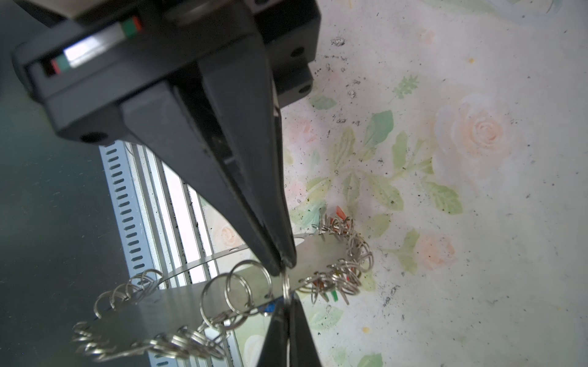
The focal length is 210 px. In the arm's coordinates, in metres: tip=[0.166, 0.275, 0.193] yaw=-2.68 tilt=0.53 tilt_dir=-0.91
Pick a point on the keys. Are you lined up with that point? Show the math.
Keys: pixel (337, 285)
Spot straight below the gripper: (301, 241)
Offset right in the image ≈ 0.027 m
Offset up in the image ≈ 0.002 m
Image right, in the arm's axes = (cos(yaw), sin(yaw)) = (cos(-2.68), sin(-2.68)) = (-0.895, -0.445)
Image up, in the arm's axes = (-sin(yaw), cos(yaw)) = (0.445, -0.895)
Move = offset right × image right + offset up × image up = 0.027 × (-0.895, -0.445) + 0.002 × (0.445, -0.895) = (-0.023, -0.014) m
Target = tip + move = (0.166, 0.275) + (-0.023, -0.014) = (0.143, 0.261) m
Length of the move = √((-0.023)² + (-0.014)²) = 0.027 m
Lined up (within 0.02 m)? 0.027 ≥ 0.02, so no
